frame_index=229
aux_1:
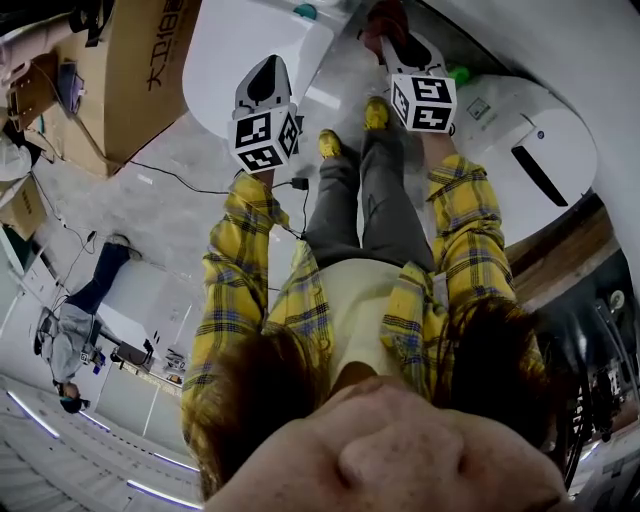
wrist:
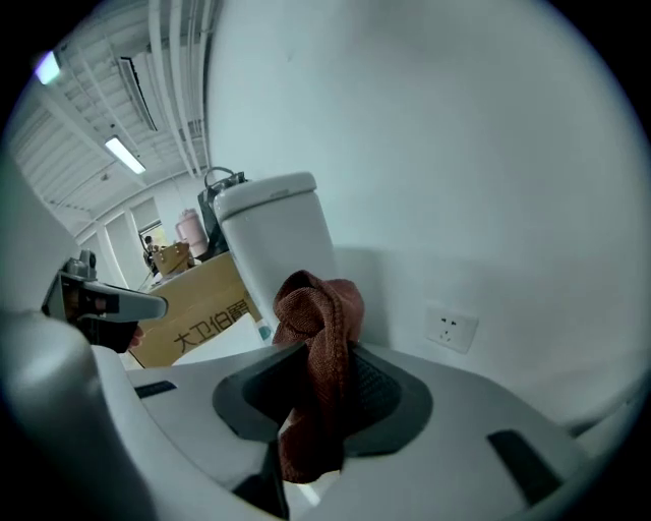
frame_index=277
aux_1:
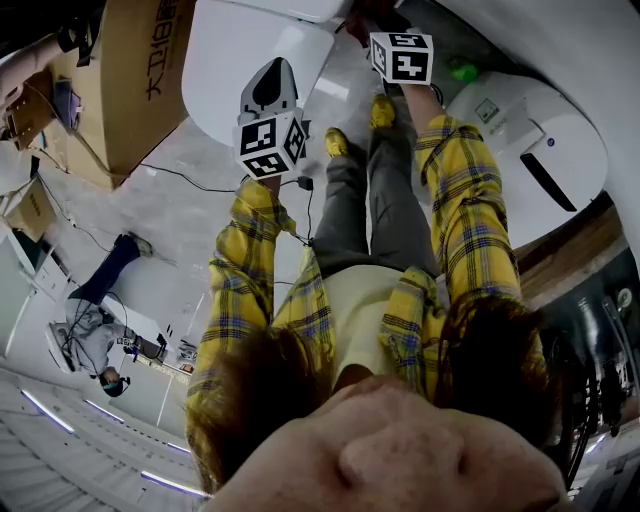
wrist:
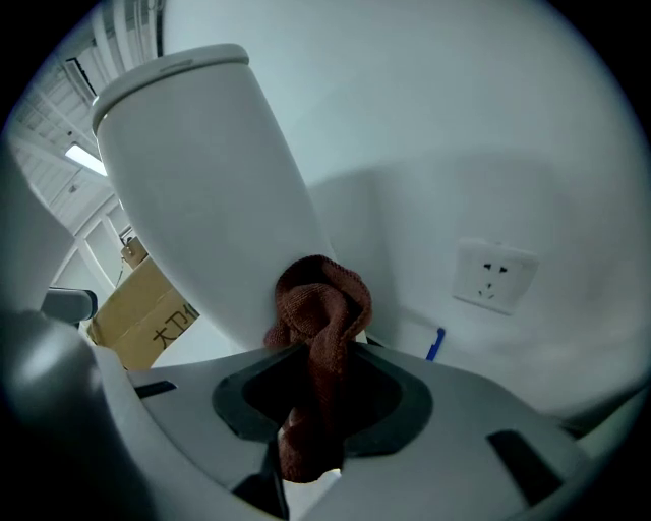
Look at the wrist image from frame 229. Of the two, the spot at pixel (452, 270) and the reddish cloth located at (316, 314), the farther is the spot at pixel (452, 270).
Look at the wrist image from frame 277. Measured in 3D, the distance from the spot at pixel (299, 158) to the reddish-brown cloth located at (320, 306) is 23.7 cm.
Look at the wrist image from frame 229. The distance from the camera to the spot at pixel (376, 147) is 18.8 cm.
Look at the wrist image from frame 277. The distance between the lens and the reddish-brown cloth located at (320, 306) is 10.2 cm.
